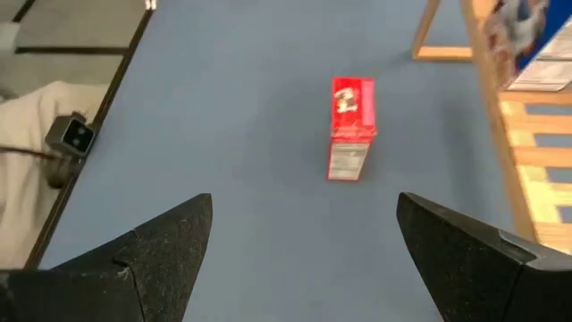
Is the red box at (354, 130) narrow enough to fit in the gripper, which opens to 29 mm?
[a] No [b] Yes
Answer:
a
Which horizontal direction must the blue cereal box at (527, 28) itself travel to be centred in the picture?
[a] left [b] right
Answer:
a
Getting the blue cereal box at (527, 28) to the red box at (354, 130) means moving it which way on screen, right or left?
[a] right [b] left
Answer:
b
